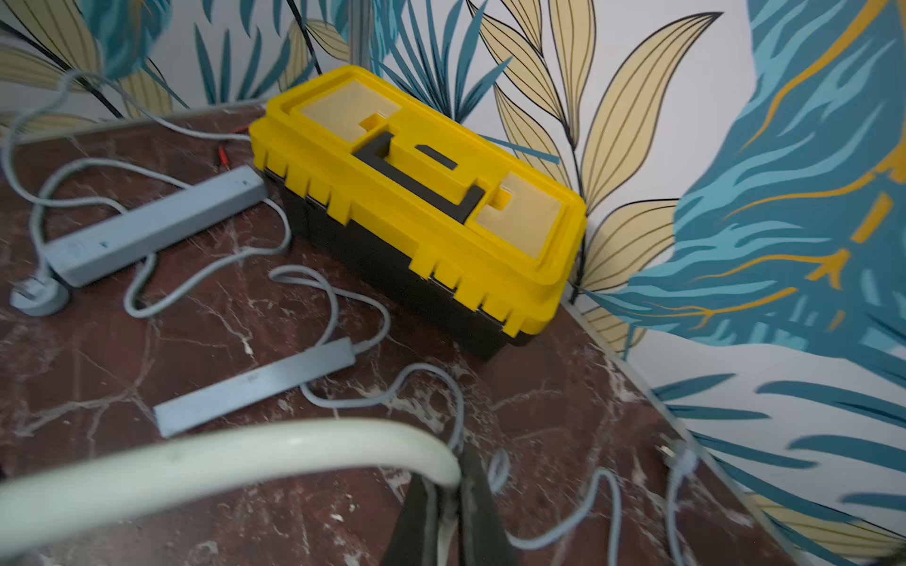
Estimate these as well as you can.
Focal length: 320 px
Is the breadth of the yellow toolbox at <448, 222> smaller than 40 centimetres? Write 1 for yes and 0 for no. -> 1
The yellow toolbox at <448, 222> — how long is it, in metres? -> 0.339 metres.
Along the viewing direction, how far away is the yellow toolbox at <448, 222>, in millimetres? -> 290 millimetres.
